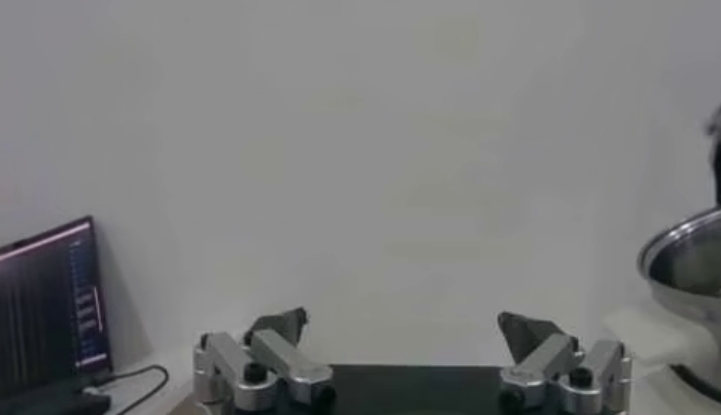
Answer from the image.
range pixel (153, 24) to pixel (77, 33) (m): 0.14
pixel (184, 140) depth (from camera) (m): 0.78
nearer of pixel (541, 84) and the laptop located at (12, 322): pixel (541, 84)
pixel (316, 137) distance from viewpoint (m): 0.73
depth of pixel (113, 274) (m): 0.84
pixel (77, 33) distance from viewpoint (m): 0.80
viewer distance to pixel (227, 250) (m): 0.79
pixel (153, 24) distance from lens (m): 0.77
